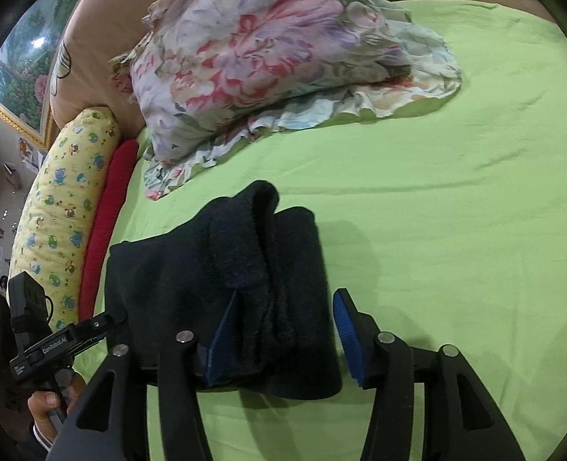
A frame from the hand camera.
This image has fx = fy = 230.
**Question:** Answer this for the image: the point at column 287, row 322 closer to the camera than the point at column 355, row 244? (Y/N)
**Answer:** Y

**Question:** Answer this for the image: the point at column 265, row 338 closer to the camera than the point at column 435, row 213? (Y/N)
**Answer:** Y

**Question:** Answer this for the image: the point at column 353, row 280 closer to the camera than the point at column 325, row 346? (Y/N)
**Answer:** N

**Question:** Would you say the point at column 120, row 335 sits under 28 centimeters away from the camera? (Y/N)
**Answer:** Y

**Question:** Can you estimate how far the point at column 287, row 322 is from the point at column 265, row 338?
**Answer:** 1.4 centimeters

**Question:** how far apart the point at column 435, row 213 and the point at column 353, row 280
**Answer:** 7.0 centimeters

